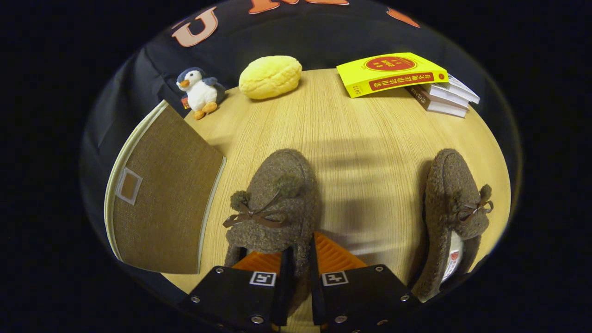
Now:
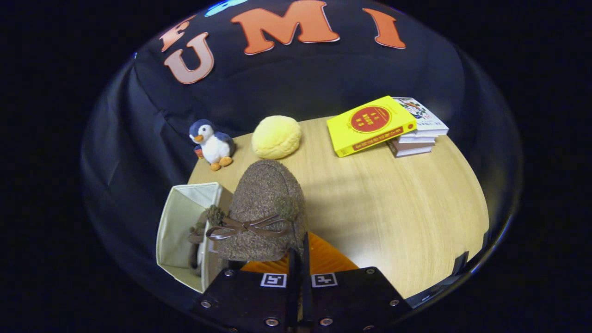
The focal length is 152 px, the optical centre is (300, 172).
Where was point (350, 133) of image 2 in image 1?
[366, 72]
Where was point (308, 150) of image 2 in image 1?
[310, 90]
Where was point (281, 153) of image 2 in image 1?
[272, 89]
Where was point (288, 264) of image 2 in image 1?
on the gripper
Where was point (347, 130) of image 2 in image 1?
[362, 70]
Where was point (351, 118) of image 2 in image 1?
[366, 62]
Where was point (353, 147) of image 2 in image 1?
[370, 84]
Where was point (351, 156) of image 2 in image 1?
[368, 98]
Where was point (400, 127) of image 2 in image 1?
[430, 73]
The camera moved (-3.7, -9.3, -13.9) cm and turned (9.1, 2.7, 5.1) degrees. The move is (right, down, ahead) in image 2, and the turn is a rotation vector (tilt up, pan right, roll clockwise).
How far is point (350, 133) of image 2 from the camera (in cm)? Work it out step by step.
Match in image 1: (366, 72)
Lens distortion: too large to triangulate
Estimated depth ≈ 42.8 cm
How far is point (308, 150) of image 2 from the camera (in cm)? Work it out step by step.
Match in image 1: (310, 90)
Lens distortion: too large to triangulate
Estimated depth ≈ 50.4 cm
